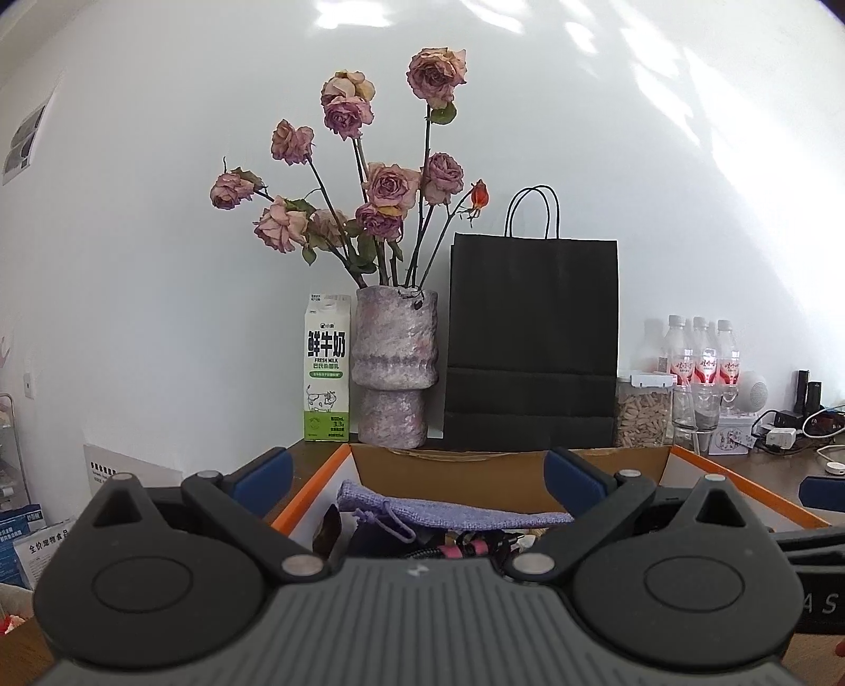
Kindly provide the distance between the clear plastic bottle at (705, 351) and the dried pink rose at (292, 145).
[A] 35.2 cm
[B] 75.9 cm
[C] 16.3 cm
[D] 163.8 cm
[B] 75.9 cm

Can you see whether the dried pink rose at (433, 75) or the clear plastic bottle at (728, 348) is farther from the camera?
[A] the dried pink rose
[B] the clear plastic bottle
[B] the clear plastic bottle

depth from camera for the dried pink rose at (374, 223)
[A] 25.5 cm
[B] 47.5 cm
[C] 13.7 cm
[B] 47.5 cm

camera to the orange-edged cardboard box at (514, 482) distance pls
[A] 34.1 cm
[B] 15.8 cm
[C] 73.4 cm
[A] 34.1 cm

